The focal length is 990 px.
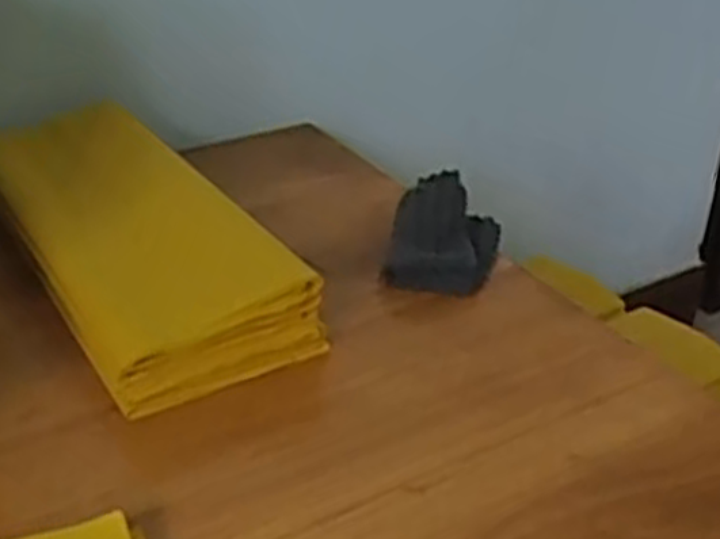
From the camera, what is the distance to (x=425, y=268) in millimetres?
639

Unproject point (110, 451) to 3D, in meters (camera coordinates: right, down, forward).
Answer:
(-0.129, 0.095, 0.517)

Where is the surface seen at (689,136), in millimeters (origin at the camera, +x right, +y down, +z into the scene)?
(428, -174, 1289)

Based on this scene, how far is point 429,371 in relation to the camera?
0.568 m

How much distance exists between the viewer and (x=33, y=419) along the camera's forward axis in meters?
0.540

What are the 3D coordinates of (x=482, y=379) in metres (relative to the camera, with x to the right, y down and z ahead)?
(0.069, 0.062, 0.561)

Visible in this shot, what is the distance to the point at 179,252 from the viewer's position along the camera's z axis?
57.7 cm

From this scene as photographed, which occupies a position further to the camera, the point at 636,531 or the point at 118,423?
the point at 118,423

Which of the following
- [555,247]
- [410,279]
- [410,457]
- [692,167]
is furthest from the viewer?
[555,247]

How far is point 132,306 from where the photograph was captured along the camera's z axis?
54.6cm

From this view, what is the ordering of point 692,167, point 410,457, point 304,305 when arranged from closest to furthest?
1. point 410,457
2. point 304,305
3. point 692,167

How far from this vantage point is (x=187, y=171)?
66.7cm

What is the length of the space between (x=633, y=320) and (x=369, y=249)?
1.269ft

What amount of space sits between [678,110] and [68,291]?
2.960ft

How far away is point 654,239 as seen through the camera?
140.6 centimetres

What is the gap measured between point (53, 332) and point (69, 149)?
161mm

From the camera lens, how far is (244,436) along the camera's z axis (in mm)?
528

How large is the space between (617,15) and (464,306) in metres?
0.624

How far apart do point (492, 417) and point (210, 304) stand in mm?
165

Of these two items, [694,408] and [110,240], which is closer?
[694,408]

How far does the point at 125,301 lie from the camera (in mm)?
551

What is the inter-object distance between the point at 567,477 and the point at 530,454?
2.3cm
